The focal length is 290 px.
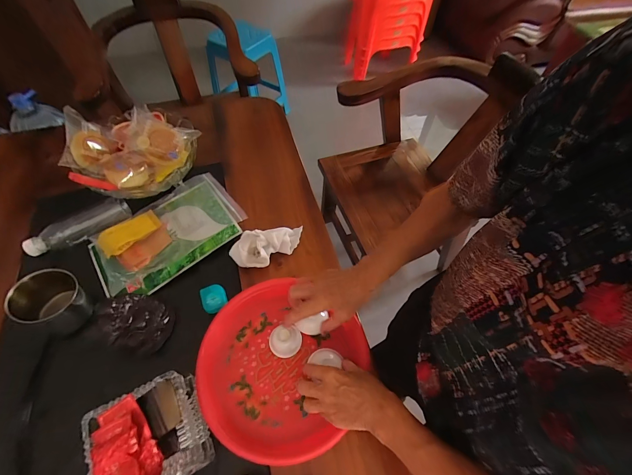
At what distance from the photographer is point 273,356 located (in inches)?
18.34

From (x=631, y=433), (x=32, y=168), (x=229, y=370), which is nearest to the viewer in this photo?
(x=631, y=433)

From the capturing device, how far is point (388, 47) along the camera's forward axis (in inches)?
73.52

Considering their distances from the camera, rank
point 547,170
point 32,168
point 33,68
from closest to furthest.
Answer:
point 547,170 → point 32,168 → point 33,68

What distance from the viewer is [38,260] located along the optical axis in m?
0.55

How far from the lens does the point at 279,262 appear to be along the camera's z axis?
554mm

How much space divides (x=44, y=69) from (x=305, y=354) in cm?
154.2

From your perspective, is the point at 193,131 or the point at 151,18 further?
the point at 151,18

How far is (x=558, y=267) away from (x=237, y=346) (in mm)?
435

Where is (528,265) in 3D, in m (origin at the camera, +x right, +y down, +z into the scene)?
(0.161, 0.021, 0.219)

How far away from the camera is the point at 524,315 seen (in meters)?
0.22

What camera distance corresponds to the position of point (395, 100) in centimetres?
102.8

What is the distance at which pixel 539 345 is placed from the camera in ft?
0.67

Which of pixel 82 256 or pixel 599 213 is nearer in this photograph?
pixel 599 213

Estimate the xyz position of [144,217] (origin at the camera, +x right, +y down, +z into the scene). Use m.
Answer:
(-0.348, -0.041, 0.586)

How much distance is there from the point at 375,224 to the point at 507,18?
1.98 meters

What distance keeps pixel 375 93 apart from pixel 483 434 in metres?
0.98

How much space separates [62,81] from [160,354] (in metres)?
1.37

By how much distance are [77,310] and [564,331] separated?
64.9 centimetres

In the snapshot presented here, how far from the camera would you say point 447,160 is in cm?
103.4

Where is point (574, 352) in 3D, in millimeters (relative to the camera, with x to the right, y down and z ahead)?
(161, 72, 180)

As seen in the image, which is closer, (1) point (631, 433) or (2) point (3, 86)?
(1) point (631, 433)

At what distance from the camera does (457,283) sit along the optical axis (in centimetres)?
28.1
